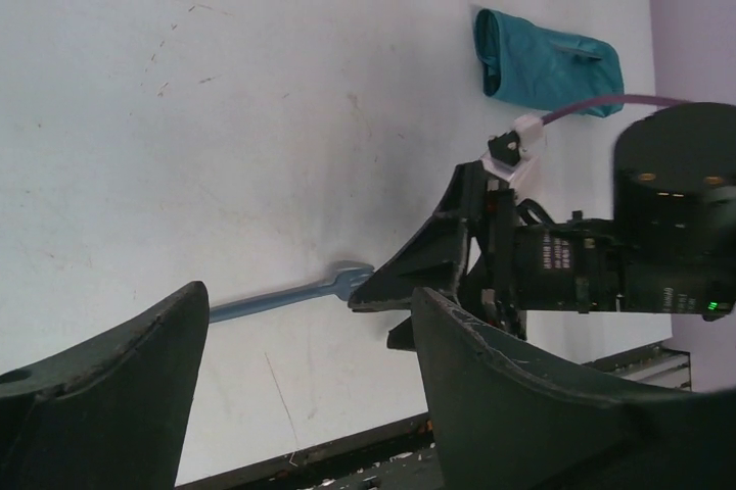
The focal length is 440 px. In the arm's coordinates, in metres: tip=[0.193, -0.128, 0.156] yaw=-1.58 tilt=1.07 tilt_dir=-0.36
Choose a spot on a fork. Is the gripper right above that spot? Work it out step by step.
Fork: pixel (347, 278)
Where the gripper would land: (182, 292)
Gap right in the picture: about 0.128 m
Gap up in the picture: about 0.009 m
Picture right, in the arm's axes = (cos(yaw), sin(yaw)) = (cos(-1.58), sin(-1.58)) = (-0.009, -1.000)
Picture up, in the arm's axes = (-sin(yaw), cos(yaw)) = (1.000, -0.009)
Move = gap right * picture right + gap up * picture up = 0.128 * (-0.009, -1.000) + 0.009 * (1.000, -0.009) = (0.008, -0.128) m
New position = tip + move = (0.193, -0.128) + (0.008, -0.128) = (0.201, -0.256) m
Length of the move = sqrt(0.008^2 + (-0.128)^2) = 0.128 m
Lined up (within 0.02 m)? 0.128 >= 0.02, so no
